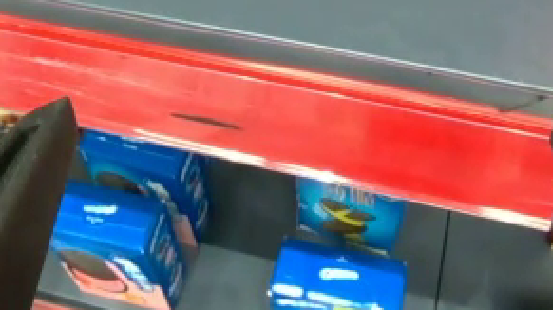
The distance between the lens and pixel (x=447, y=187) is 0.224 m.
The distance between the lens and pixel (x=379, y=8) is 0.229 m.
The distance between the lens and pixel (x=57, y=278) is 0.638 m.
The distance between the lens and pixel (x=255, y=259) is 0.663 m.
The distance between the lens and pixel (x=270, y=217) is 0.686 m.
